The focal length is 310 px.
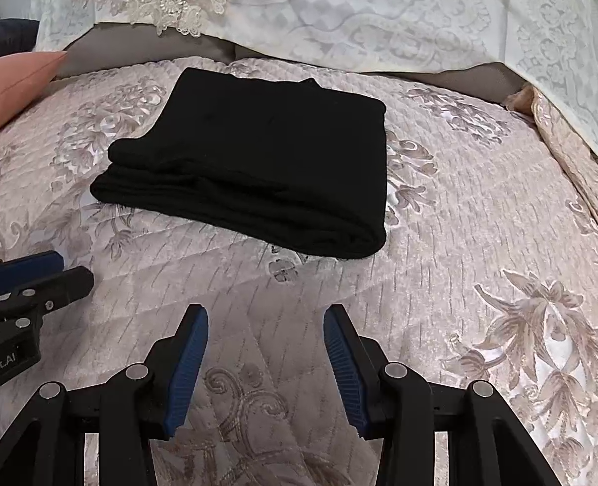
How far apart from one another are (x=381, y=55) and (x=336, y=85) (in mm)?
108

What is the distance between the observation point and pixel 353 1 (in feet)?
1.15

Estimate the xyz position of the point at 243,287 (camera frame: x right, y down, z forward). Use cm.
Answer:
(-3.0, 2.4, 16.2)

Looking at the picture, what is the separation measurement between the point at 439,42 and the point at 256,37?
11.87 inches

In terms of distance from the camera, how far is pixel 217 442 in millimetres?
108

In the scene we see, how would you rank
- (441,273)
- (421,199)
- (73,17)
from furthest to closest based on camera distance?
1. (73,17)
2. (421,199)
3. (441,273)

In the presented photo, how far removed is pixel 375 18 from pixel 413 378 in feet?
1.55

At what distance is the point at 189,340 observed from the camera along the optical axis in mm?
92

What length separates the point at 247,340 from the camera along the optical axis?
0.466 ft

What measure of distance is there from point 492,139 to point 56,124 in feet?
1.98

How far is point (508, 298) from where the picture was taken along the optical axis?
158 mm

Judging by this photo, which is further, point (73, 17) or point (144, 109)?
point (73, 17)

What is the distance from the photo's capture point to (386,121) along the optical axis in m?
0.30

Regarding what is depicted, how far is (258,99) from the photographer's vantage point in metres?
0.26

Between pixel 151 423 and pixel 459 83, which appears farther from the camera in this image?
pixel 459 83

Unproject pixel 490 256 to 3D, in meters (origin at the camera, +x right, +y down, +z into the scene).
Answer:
(0.131, 0.010, 0.179)

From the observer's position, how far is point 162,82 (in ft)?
1.39

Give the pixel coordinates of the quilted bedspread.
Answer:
(490,250)
